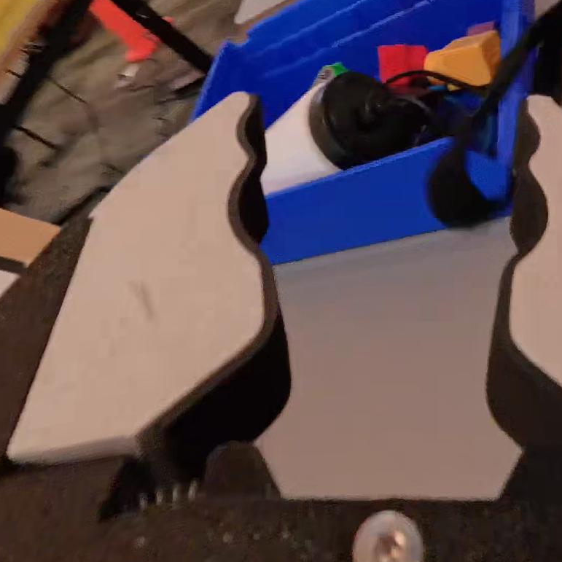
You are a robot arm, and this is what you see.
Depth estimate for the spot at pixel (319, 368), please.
Approximately 44.1 centimeters
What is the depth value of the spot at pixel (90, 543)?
Approximately 6.0 centimeters
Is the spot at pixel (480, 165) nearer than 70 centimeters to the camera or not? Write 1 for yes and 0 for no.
1
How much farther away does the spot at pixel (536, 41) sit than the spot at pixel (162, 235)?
Approximately 11.3 centimeters
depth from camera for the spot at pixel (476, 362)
Approximately 34.7 centimeters
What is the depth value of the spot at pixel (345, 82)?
Approximately 34.7 centimeters
